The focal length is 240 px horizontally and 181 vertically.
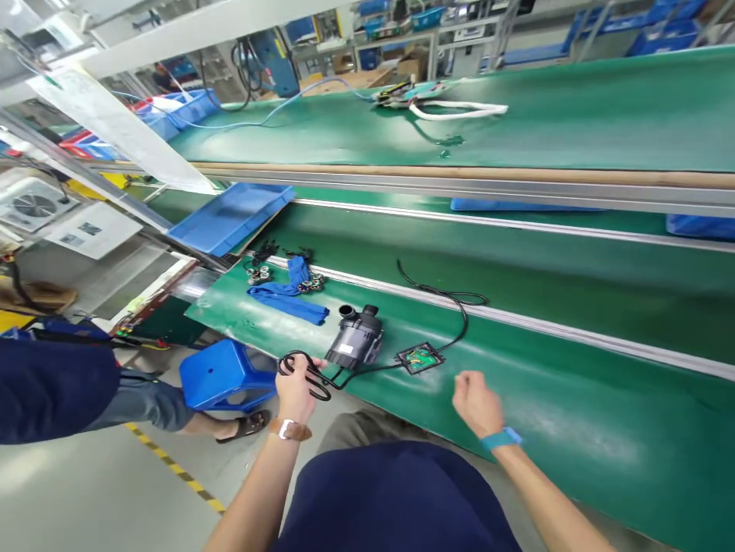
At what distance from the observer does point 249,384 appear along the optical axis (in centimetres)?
103.1

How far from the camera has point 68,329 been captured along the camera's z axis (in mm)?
1364

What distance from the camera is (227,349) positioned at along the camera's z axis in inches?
43.05

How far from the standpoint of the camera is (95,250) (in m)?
1.021

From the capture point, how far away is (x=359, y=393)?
627 millimetres

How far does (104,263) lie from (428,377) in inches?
64.95

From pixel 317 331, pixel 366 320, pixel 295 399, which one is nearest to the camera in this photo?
pixel 295 399

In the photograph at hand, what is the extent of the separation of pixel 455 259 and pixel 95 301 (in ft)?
5.413

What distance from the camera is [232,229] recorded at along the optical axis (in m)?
0.985

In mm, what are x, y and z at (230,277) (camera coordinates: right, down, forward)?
(-574, 10, 956)

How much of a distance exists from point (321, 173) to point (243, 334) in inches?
27.78

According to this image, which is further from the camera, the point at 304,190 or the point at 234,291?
the point at 304,190

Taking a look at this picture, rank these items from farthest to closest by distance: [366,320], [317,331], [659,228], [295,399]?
1. [659,228]
2. [317,331]
3. [366,320]
4. [295,399]

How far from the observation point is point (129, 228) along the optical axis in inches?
45.14

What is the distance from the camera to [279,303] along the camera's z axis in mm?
818

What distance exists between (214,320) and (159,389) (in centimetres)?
51.3

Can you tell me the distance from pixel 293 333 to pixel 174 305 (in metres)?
0.714

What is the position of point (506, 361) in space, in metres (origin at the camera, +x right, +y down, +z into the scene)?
(0.330, 0.273, 0.631)

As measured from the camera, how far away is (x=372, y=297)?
2.602 ft

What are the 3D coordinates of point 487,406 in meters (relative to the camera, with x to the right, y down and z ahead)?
(0.204, 0.299, 0.448)

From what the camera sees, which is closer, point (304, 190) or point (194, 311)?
point (194, 311)

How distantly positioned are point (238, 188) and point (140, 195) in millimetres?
1824

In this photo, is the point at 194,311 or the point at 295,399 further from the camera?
the point at 194,311
